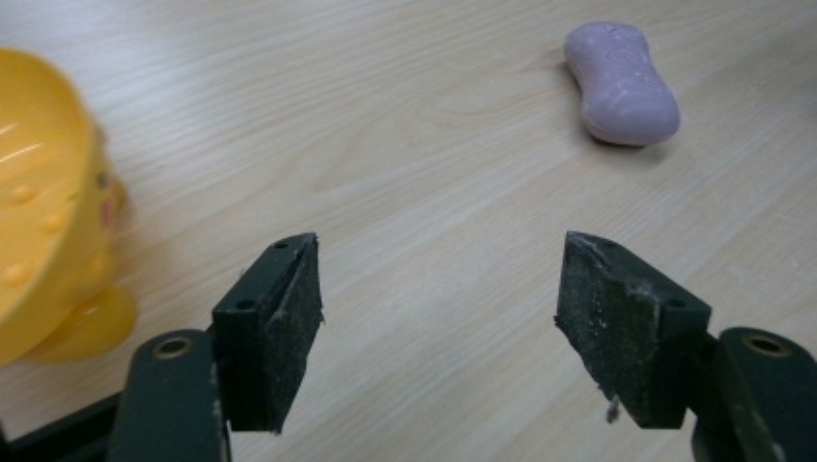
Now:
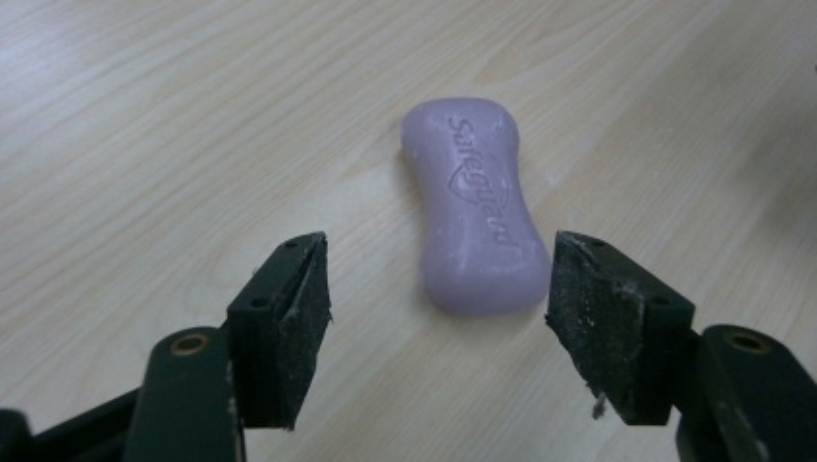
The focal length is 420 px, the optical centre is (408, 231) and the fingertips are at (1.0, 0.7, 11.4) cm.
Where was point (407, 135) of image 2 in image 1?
[570, 41]
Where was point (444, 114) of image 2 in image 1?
[599, 25]
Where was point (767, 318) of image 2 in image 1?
out of view
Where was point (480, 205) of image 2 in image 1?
[629, 66]
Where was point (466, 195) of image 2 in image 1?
[618, 60]
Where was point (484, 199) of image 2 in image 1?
[632, 64]
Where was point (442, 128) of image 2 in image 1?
[598, 30]
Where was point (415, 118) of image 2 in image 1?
[576, 31]
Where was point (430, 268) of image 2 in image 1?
[589, 105]
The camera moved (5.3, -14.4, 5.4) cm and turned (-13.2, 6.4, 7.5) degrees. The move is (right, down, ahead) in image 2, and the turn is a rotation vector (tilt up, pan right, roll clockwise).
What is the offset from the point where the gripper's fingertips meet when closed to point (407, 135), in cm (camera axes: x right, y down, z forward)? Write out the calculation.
Match in image 1: (570, 41)
Lens distortion: small
Without the rotation = (570, 41) rotated by (13.2, -6.4, -7.5) degrees = (503, -102)
Disparity in y = -102 - 135 = -237 px
Pixels from centre = -102 - 231 = -333 px
Depth = (focal length * move down - pixels from centre * move ahead) / disparity = (420 * (-14.4) - (-333) * 5.4) / (-237) = (-6048 - (-1798.2)) / (-237) = -4249.8 / (-237) = 17.9 cm
Right of the camera = (x - centre x) * depth / focal length = (407 - 408) * 17.9 / 420 = 0.0 cm
Down from the camera = (y - centre y) * depth / focal length = (135 - 231) * 17.9 / 420 = -4.1 cm
Offset = (right, down, depth) - fingertips = (0.0, -4.1, 17.9) - (1.0, 0.7, 11.4) = (-1.0, -4.8, 6.5) cm
Between the fingers? no
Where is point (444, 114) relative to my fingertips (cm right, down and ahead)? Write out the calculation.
Match in image 1: (599, 25)
Lens distortion: small
Without the rotation = (599, 25) rotated by (13.2, -6.4, -7.5) degrees = (533, -124)
Disparity in y = -124 - 114 = -238 px
Pixels from centre = -124 - 231 = -355 px
Depth = (focal length * move down - pixels from centre * move ahead) / disparity = (420 * (-14.4) - (-355) * 5.4) / (-238) = (-6048 - (-1917)) / (-238) = -4131 / (-238) = 17.4 cm
Right of the camera = (x - centre x) * depth / focal length = (444 - 408) * 17.4 / 420 = 1.5 cm
Down from the camera = (y - centre y) * depth / focal length = (114 - 231) * 17.4 / 420 = -4.8 cm
Offset = (right, down, depth) - fingertips = (1.5, -4.8, 17.4) - (1.0, 0.7, 11.4) = (0.5, -5.5, 6.0) cm
Between the fingers? no
